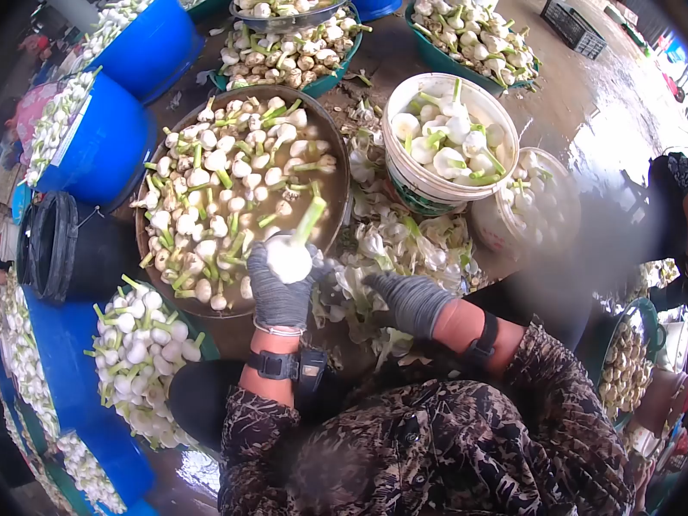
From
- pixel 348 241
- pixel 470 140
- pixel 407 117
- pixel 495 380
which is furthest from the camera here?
pixel 348 241

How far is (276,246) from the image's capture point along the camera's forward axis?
0.326 meters

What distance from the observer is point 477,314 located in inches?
12.11

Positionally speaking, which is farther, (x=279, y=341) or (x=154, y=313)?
(x=154, y=313)

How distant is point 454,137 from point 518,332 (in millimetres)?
384

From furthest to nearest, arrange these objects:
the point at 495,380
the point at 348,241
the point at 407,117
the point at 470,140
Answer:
1. the point at 348,241
2. the point at 407,117
3. the point at 470,140
4. the point at 495,380

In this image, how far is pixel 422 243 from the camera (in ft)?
1.987

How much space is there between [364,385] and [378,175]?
552mm

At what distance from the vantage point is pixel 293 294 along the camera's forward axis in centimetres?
34.4

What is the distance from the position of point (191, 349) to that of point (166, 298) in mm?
157

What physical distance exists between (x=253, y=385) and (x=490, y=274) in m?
0.693

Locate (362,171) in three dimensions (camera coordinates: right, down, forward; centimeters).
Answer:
(5.1, -24.0, 70.8)

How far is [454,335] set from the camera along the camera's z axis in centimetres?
30.0

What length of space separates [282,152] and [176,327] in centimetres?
52.3

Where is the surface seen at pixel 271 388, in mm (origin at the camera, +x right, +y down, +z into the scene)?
(-95, 170, 307)

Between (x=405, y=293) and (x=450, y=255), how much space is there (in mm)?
378

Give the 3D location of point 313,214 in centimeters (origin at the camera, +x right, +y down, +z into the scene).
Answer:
(-3.5, -5.1, 30.3)

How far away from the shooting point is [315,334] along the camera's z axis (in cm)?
72.2

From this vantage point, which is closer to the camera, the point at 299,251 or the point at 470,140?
the point at 299,251

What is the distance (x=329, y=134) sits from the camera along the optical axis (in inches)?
23.00

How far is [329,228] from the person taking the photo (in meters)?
0.571

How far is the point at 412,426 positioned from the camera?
0.222m
